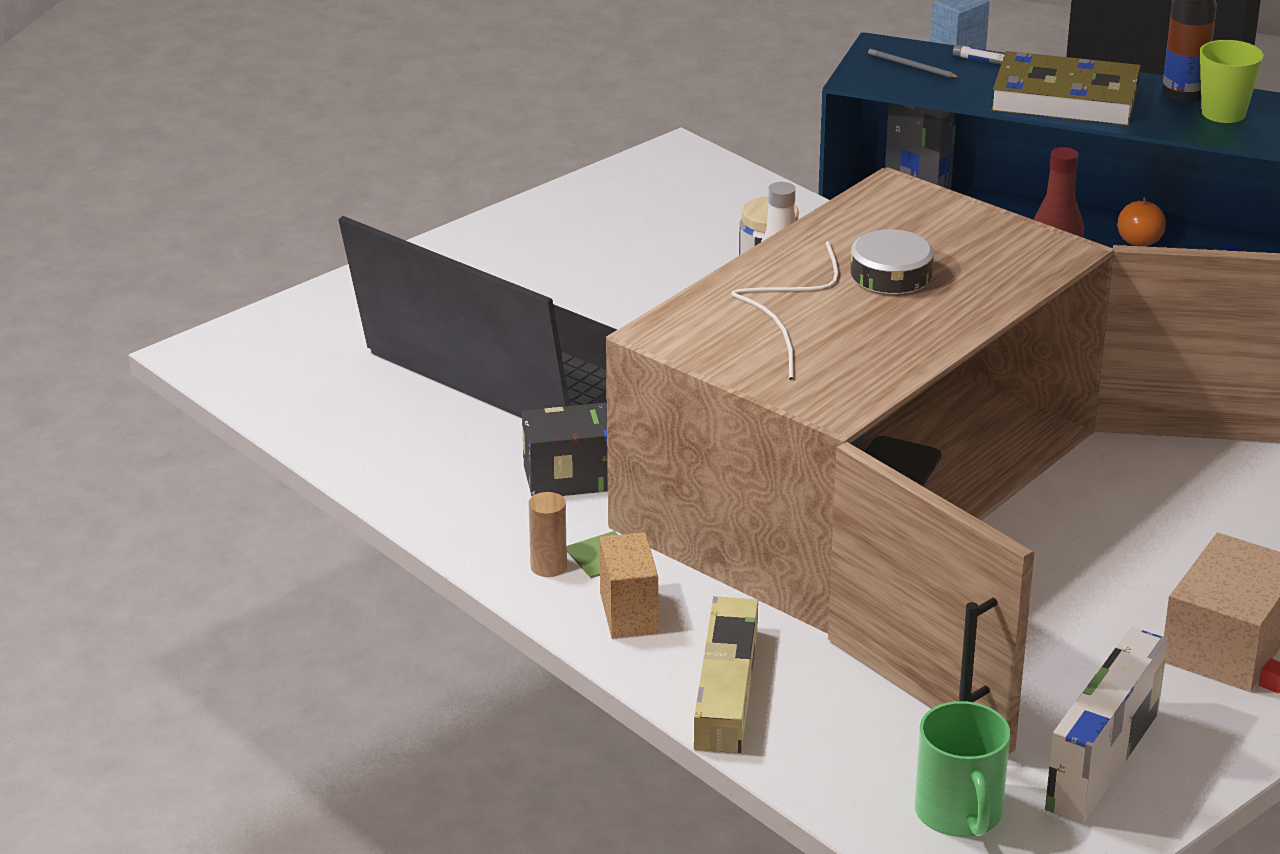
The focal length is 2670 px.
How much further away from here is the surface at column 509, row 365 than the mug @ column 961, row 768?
about 1.9 ft

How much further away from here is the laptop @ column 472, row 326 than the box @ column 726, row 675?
about 1.3 ft

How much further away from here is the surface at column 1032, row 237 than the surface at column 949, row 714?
about 1.4 ft

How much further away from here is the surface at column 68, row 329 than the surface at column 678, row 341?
about 7.1 ft

